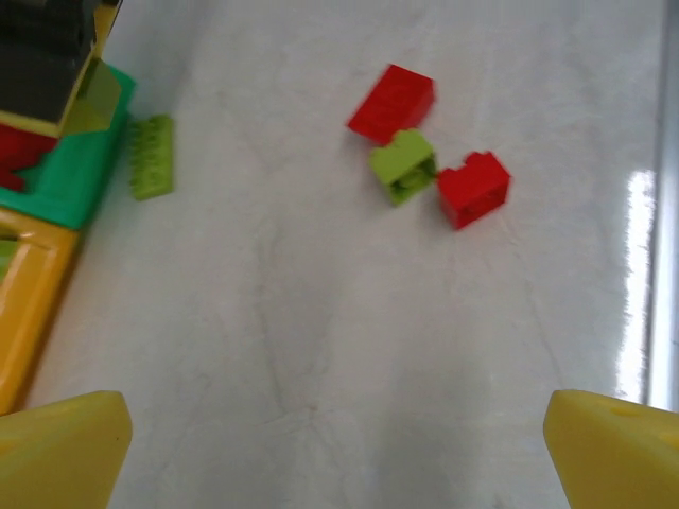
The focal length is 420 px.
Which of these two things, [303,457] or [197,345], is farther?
[197,345]

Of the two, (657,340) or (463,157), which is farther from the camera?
(463,157)

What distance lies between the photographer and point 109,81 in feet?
0.73

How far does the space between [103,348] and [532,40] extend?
0.34m

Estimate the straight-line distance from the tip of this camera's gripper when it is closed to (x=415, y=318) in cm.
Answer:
13.8

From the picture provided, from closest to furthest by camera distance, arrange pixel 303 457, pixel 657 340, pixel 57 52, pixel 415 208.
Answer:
pixel 57 52 → pixel 657 340 → pixel 303 457 → pixel 415 208

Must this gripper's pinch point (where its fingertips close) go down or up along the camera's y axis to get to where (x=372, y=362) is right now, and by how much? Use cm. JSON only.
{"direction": "down", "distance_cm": 2.2}

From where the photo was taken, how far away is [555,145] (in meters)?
0.23

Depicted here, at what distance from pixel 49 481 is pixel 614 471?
0.10 metres

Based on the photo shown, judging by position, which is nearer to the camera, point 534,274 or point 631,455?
point 631,455

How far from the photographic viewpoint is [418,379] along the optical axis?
21.4cm

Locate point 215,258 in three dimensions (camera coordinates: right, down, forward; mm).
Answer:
(-77, 1, 272)

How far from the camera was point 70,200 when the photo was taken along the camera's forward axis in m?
0.27

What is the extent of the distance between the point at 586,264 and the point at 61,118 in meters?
0.25

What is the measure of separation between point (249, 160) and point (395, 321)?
0.15 meters

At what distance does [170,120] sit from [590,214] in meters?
0.29

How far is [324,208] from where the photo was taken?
0.852ft

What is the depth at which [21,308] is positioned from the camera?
0.26 metres

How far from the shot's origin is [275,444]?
0.740 ft

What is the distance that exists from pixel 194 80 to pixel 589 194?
11.35 inches

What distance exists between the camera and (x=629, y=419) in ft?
0.24

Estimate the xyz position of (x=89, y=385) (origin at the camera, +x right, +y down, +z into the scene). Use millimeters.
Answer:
(-160, 85, 271)

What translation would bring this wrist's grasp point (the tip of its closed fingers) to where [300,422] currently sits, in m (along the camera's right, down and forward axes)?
(-0.019, 0.055, 0.132)

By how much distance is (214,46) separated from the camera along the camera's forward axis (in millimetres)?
331

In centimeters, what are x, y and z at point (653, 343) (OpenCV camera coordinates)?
(14.7, 4.0, 19.0)

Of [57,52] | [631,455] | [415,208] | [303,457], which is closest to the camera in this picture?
[631,455]

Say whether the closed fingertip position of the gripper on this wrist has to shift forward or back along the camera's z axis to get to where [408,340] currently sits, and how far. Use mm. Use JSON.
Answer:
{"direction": "forward", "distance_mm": 129}
